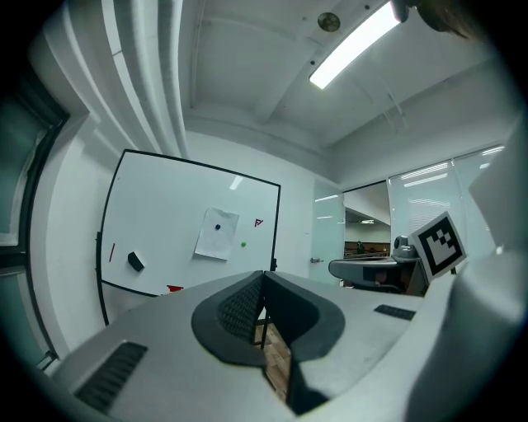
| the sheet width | 22 cm |
